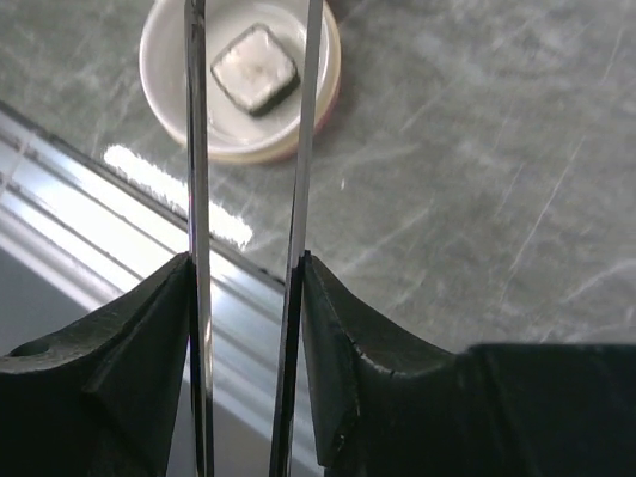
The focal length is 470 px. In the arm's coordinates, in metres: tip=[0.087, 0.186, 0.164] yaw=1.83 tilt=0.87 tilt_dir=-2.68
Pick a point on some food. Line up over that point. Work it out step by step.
Food: at (255, 69)
Going straight down, the gripper lands at: (314, 228)
Gap right in the image ~ -0.029 m
Gap up in the image ~ 0.095 m
Image right, in the arm's axes = (cos(yaw), sin(yaw)) = (cos(1.83), sin(1.83)) = (-0.256, 0.967)
Image up, in the arm's axes = (-sin(yaw), cos(yaw)) = (-0.967, -0.256)
Move = gap right * image right + gap up * image up = -0.029 * (-0.256, 0.967) + 0.095 * (-0.967, -0.256) = (-0.084, -0.052) m
Goal = tip + move = (0.087, 0.186) + (-0.084, -0.052) = (0.003, 0.134) m
Distance to move = sqrt((-0.084)**2 + (-0.052)**2) = 0.099 m
Lined up before the move (within 0.02 m)? 0.099 >= 0.02, so no
